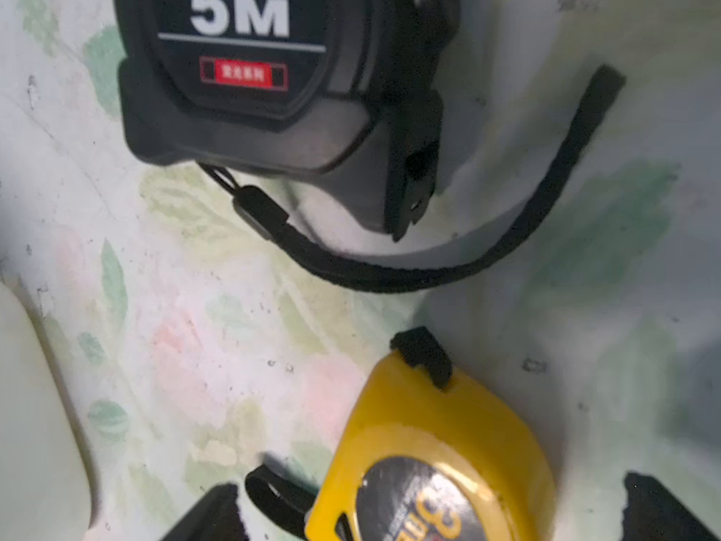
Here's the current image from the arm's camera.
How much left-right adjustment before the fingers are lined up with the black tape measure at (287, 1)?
The lateral move that lines the hand up with the black tape measure at (287, 1) is 1.0 in left.
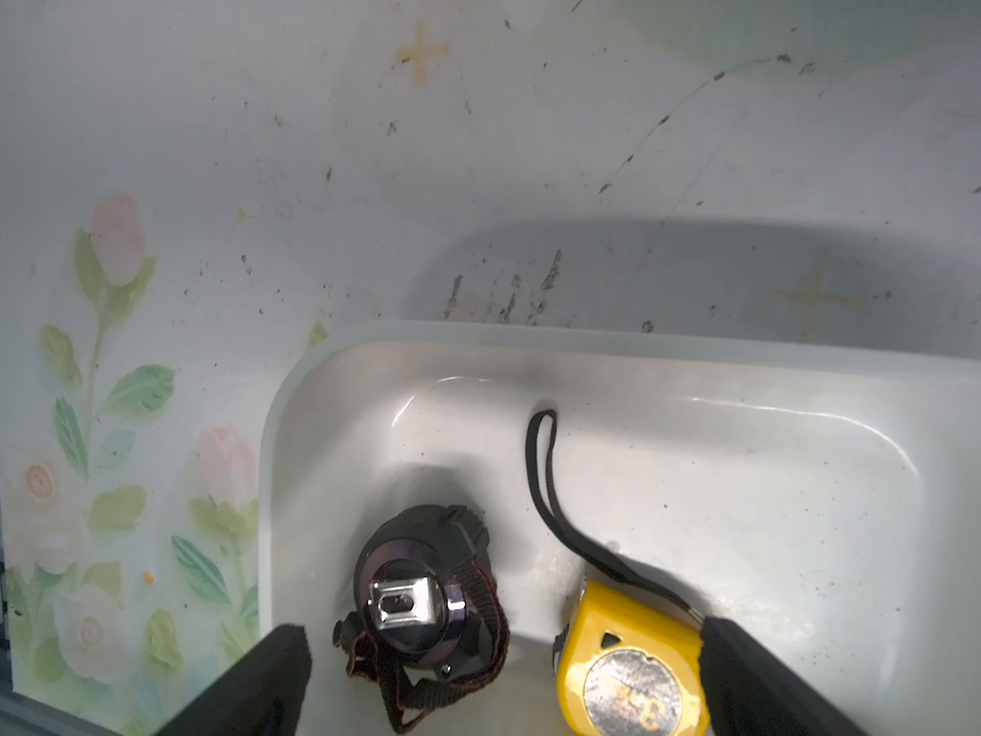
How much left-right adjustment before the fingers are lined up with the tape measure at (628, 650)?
The lateral move that lines the hand up with the tape measure at (628, 650) is 1.9 in right.
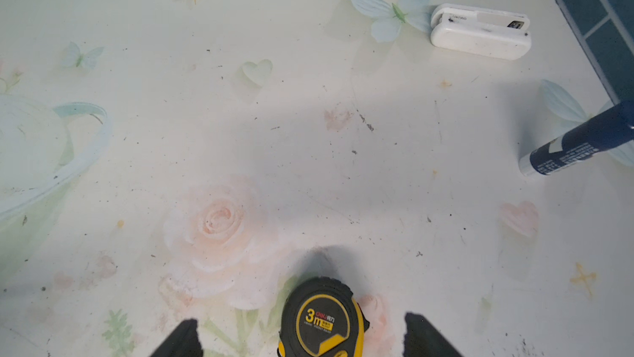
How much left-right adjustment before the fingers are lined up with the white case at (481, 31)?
The lateral move that lines the hand up with the white case at (481, 31) is 8.0 in right.
